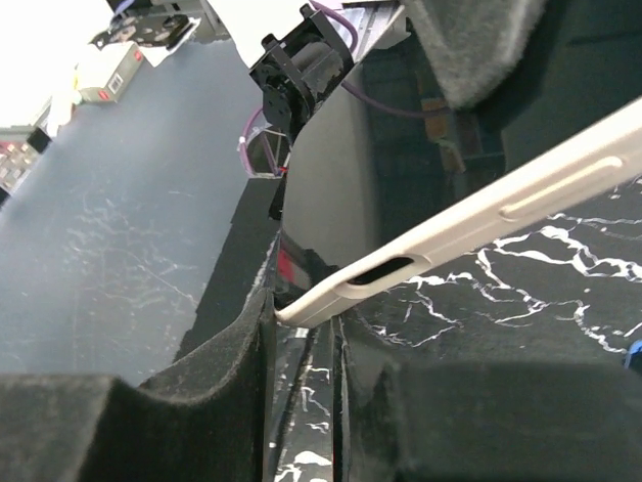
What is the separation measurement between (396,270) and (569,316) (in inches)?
12.00

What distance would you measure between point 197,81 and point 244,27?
31.7 cm

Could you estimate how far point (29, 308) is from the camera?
0.495 meters

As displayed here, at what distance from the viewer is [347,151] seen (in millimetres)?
117

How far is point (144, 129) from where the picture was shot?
63.1cm

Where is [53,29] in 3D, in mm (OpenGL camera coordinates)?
(-546, 433, -912)

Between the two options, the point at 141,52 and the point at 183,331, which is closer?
the point at 183,331

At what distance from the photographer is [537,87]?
6.4cm

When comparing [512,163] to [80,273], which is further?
[80,273]

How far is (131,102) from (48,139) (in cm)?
13.9

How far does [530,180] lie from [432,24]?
39 mm

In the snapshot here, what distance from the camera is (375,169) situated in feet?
0.326

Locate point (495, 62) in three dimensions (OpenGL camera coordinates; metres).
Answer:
(0.027, 0.028, -0.068)

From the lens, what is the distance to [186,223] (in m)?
0.500

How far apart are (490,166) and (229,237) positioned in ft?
1.376

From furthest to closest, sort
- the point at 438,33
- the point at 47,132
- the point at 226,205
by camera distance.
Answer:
the point at 47,132, the point at 226,205, the point at 438,33

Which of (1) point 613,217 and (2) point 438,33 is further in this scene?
(1) point 613,217

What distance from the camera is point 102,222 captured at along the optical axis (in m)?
0.542

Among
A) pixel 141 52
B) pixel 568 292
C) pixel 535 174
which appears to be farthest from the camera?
pixel 141 52

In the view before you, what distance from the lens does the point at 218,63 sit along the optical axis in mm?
678

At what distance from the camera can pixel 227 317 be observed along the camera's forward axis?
1.355 feet

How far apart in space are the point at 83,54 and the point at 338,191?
0.812m

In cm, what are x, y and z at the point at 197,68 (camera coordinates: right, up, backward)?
(-18.9, 26.5, -68.5)
